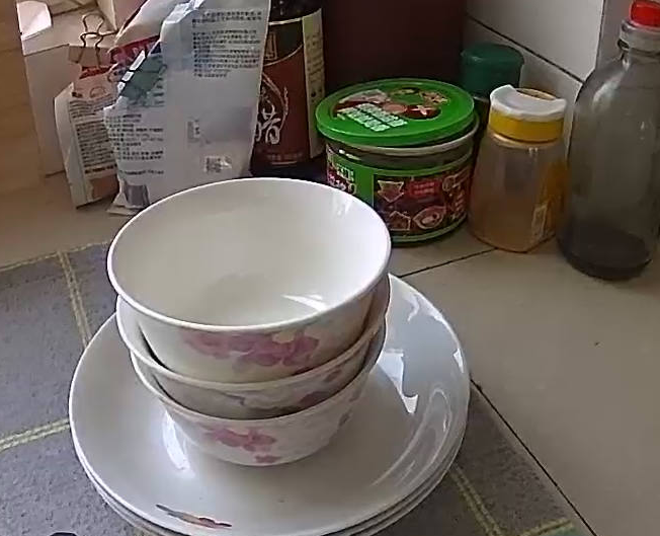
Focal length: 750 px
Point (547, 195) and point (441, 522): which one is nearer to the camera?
point (441, 522)
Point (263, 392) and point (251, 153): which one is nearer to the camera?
point (263, 392)
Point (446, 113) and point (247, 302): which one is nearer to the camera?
point (247, 302)
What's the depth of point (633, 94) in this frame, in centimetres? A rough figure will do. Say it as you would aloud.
thirty-nine centimetres
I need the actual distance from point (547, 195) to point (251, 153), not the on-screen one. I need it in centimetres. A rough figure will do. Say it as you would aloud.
twenty-one centimetres
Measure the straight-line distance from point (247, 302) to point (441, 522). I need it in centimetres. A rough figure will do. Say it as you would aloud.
thirteen centimetres
